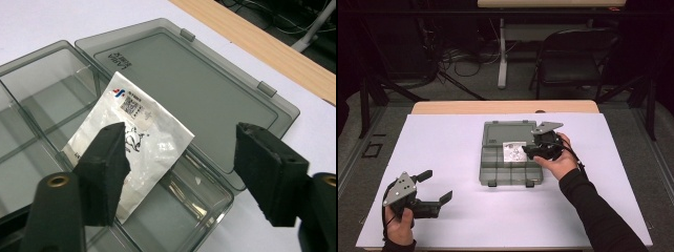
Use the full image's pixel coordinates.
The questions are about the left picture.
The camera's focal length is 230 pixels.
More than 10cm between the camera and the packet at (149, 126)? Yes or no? yes
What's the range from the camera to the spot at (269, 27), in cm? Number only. 151.1
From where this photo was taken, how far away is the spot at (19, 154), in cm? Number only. 18.0
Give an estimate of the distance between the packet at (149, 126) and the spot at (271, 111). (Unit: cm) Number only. 14.1
